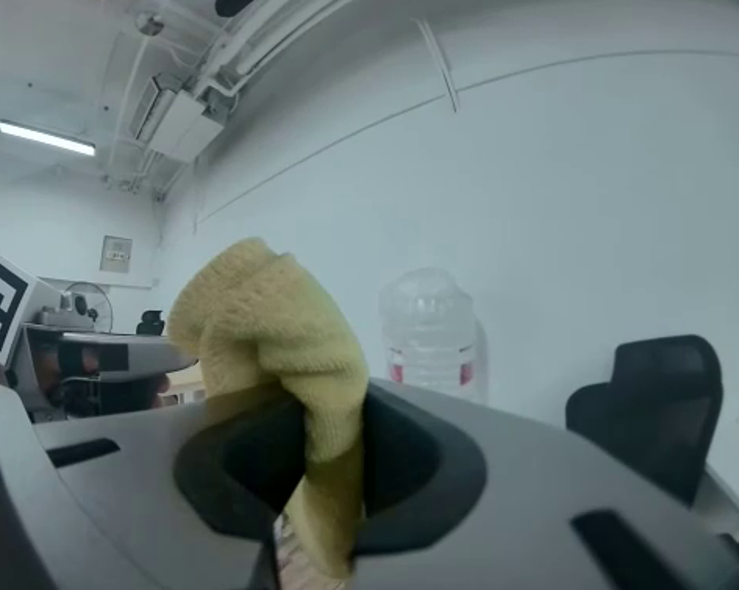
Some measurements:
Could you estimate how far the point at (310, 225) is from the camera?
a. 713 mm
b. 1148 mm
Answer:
b
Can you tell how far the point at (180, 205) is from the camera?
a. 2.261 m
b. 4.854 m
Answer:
a
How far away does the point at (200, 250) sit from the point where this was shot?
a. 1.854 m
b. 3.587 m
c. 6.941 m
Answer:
a
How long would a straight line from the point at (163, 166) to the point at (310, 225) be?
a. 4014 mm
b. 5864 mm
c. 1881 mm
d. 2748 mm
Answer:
d
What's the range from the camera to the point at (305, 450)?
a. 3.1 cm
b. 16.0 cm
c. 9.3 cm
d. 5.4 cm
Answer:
c
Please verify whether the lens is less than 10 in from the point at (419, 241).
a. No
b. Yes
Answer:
a
